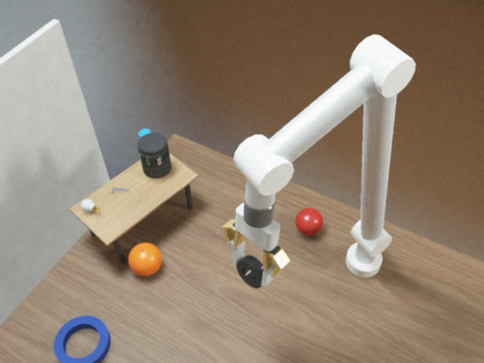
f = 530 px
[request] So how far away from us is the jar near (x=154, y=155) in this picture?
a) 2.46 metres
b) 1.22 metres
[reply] b) 1.22 metres
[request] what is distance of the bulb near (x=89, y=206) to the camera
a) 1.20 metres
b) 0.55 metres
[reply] a) 1.20 metres
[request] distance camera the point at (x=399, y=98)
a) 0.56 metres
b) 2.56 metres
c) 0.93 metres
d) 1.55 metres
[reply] b) 2.56 metres
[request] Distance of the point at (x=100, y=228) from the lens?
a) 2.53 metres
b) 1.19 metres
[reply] b) 1.19 metres
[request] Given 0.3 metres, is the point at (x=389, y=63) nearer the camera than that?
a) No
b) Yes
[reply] a) No
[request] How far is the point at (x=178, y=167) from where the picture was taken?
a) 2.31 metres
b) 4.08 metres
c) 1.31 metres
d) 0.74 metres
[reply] c) 1.31 metres
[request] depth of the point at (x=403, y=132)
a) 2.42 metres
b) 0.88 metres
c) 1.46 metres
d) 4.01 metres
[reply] a) 2.42 metres
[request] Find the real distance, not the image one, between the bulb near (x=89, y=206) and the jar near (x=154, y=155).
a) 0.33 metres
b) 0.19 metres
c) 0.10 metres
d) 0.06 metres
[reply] b) 0.19 metres
